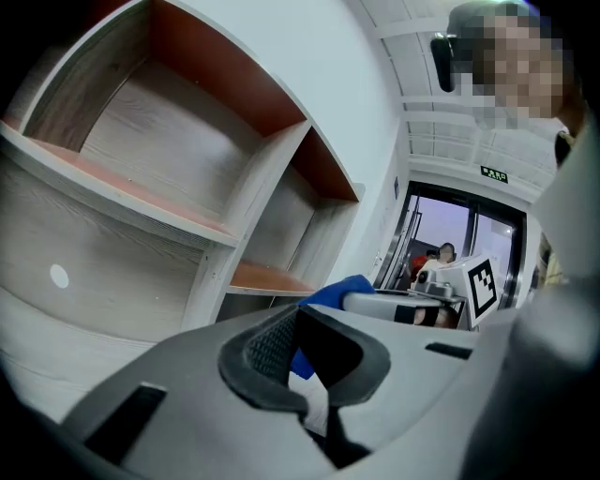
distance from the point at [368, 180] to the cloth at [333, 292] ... 0.73 metres
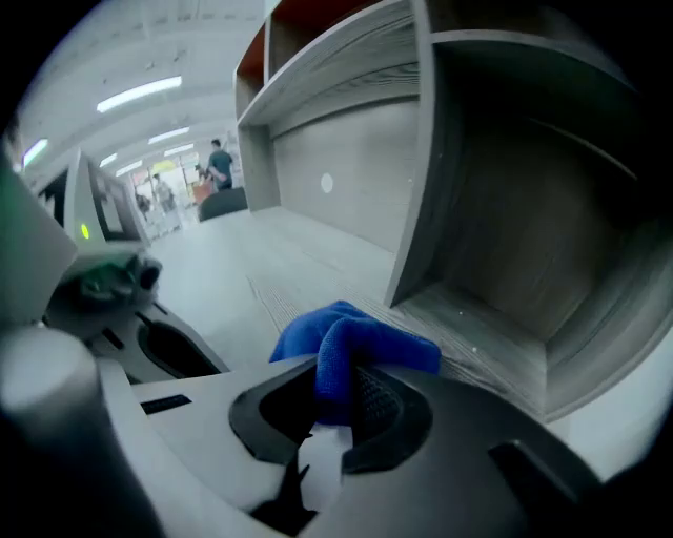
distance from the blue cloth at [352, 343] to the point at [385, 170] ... 0.29 metres
